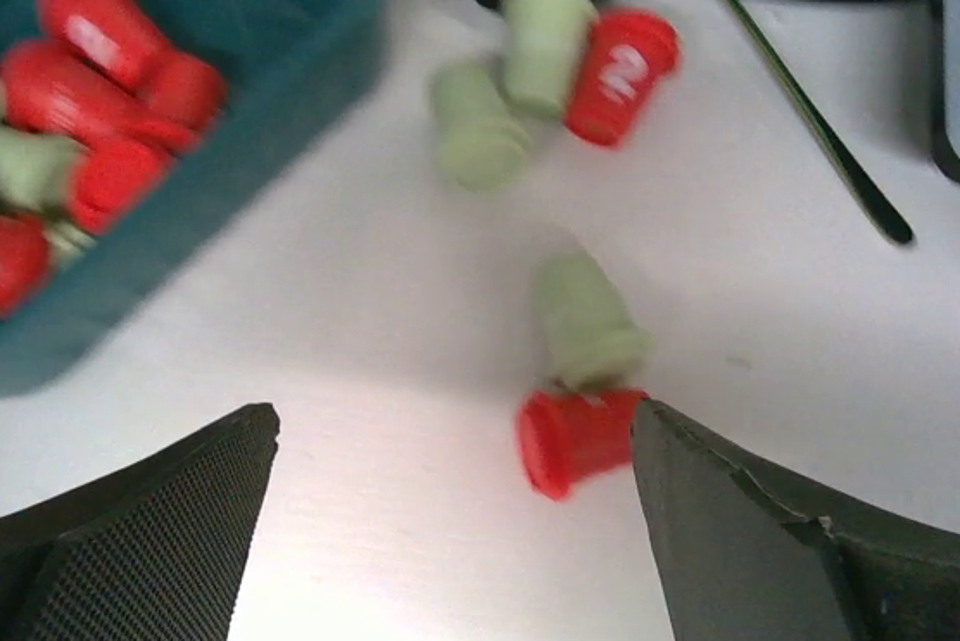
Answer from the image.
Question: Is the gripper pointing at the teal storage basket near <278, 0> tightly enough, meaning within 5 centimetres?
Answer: no

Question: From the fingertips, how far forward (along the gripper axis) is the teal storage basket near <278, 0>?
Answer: The forward distance from the fingertips along the approach axis to the teal storage basket near <278, 0> is 0.204 metres.

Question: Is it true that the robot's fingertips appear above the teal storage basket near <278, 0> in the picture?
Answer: No.

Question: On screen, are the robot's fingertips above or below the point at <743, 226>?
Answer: The robot's fingertips appear below the point at <743, 226> in the picture.

